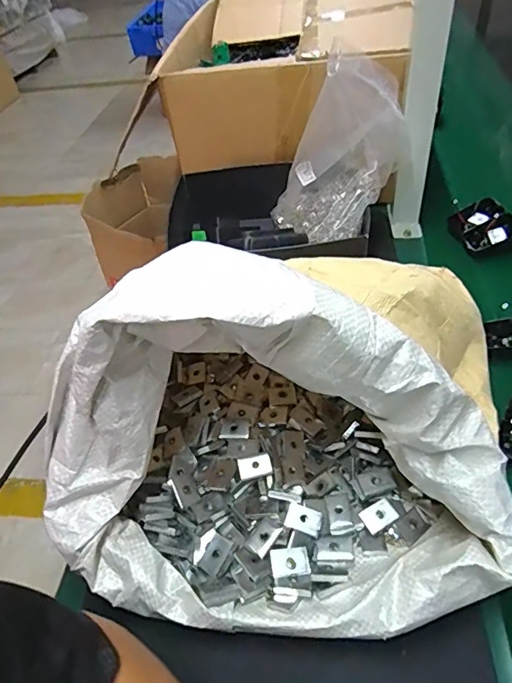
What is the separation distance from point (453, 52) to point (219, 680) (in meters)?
2.869

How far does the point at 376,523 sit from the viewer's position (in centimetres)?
39.3

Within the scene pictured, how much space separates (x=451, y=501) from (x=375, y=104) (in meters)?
0.453

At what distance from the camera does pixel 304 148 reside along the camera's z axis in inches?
22.94

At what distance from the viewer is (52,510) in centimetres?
36.5

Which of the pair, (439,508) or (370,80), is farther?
(370,80)

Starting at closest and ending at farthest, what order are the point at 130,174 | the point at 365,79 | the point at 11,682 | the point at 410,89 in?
the point at 11,682 → the point at 365,79 → the point at 410,89 → the point at 130,174

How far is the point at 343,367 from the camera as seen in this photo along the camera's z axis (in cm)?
31.3

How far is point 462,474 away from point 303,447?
146mm

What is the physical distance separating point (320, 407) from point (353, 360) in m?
0.166

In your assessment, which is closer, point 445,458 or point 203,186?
point 445,458

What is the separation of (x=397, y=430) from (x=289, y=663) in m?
0.182

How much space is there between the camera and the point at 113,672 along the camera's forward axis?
0.838ft

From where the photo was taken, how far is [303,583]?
0.364 metres

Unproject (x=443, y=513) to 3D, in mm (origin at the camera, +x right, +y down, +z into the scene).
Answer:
(155, 142, 401)

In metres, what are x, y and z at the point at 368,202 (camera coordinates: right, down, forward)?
(0.140, -0.173, 0.607)

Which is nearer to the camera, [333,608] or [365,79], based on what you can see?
[333,608]

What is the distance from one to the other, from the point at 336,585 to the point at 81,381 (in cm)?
23.5

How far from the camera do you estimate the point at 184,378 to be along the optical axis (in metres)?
0.505

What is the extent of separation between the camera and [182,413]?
0.470 metres

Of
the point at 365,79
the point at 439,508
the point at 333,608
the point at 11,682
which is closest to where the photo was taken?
the point at 11,682

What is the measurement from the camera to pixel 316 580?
0.362 meters

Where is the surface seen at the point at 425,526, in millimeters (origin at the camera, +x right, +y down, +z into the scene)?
(138, 151, 397)
